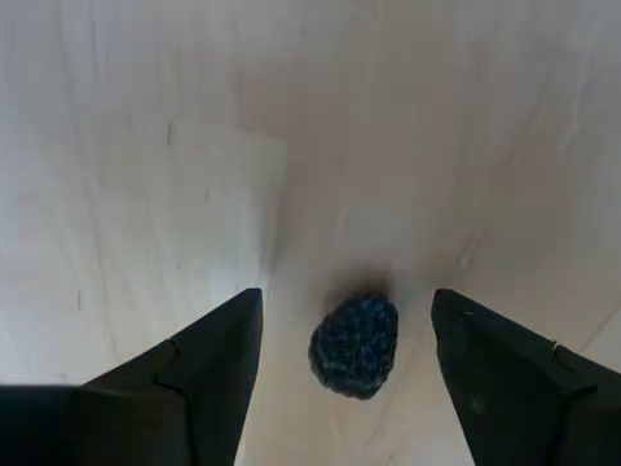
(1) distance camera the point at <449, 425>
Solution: 15.8 centimetres from the camera.
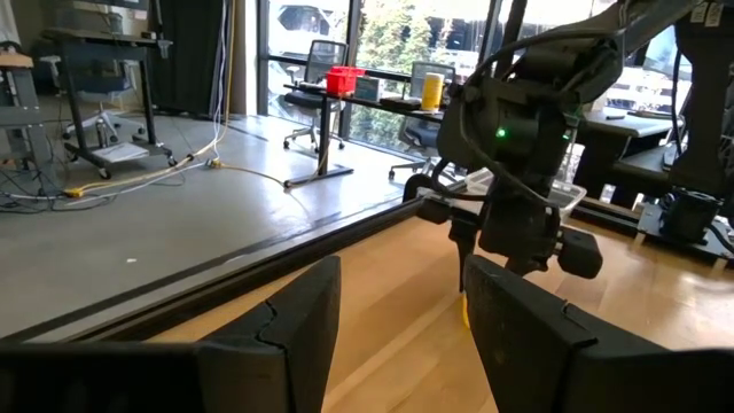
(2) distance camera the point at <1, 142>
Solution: 246.9 centimetres from the camera.
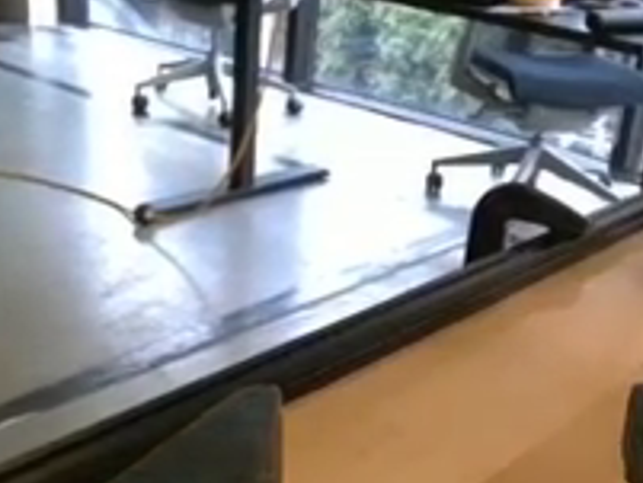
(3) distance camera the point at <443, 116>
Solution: 413.1 centimetres from the camera.
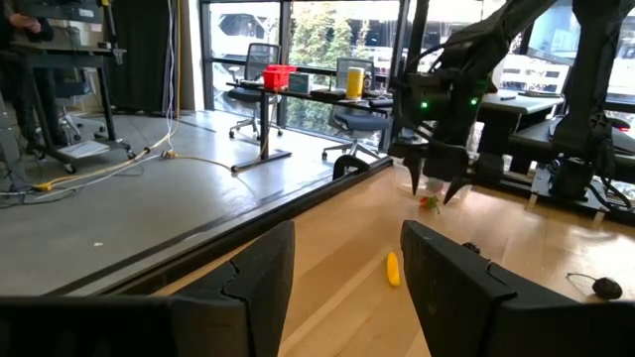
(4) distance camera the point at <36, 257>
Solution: 162.2 centimetres from the camera.
